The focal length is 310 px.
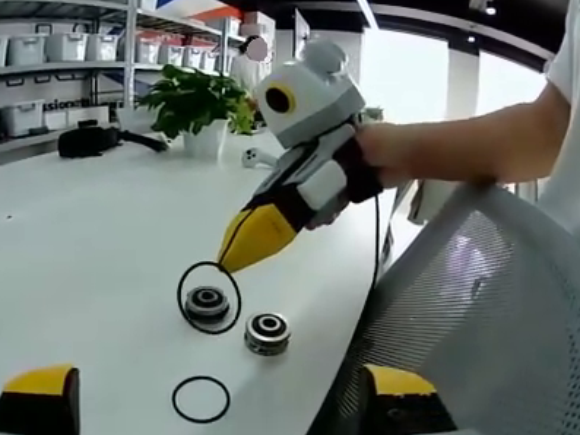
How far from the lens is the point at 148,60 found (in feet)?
7.897

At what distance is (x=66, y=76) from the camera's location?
207.1 centimetres

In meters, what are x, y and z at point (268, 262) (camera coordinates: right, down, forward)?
(-0.028, 0.059, 0.403)

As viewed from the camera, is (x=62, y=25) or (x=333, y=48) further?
(x=62, y=25)

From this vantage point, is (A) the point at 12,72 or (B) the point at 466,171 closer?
(B) the point at 466,171

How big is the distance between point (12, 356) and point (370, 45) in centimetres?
616.4

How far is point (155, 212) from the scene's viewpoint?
502 mm

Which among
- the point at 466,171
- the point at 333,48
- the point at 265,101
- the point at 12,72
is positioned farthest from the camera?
the point at 12,72

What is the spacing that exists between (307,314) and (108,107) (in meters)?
2.970

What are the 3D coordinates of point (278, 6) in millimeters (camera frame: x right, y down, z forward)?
(-15, -3754, 4580)

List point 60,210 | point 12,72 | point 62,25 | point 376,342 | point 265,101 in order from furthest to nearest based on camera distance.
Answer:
1. point 62,25
2. point 12,72
3. point 60,210
4. point 376,342
5. point 265,101

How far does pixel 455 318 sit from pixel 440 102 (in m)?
5.776

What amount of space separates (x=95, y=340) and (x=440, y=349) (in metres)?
0.309

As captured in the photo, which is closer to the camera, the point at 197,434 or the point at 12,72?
the point at 197,434

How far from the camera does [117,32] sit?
95.38 inches

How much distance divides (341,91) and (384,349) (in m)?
0.247

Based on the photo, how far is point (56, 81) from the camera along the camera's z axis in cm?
198.8

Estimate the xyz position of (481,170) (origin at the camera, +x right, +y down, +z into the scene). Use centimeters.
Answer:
(20.3, -5.0, 27.6)

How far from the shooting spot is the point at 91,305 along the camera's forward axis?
0.849 ft

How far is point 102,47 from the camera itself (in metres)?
1.852

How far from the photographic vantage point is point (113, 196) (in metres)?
0.553

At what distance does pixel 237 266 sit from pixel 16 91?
2854 millimetres

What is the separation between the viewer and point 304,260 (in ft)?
1.385
